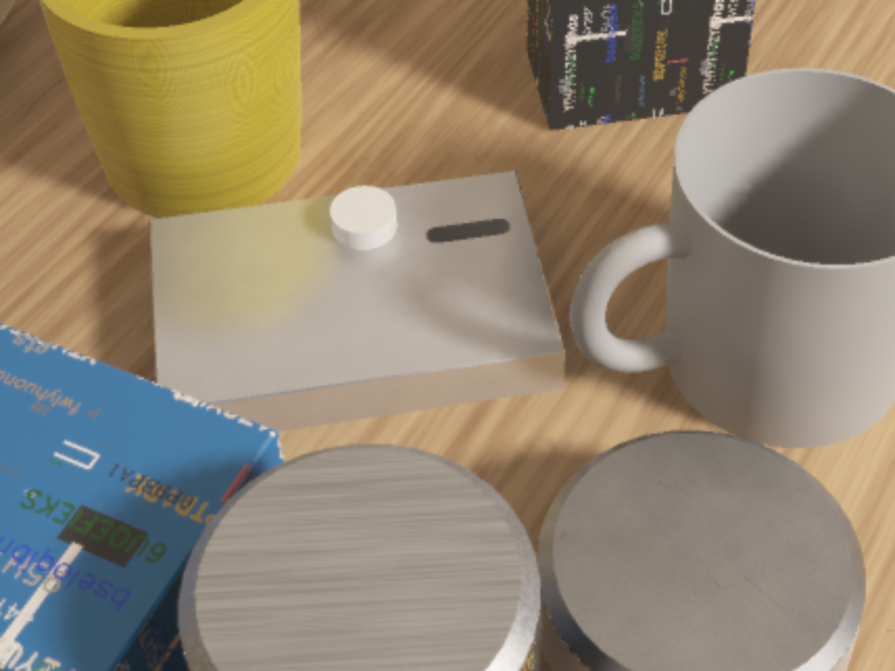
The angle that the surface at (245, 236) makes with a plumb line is 90°.
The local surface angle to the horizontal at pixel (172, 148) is 85°.
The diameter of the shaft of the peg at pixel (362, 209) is 2 cm.
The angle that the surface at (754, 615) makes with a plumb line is 90°.
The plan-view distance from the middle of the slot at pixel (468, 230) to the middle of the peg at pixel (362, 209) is 3 cm.
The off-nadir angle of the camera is 40°.
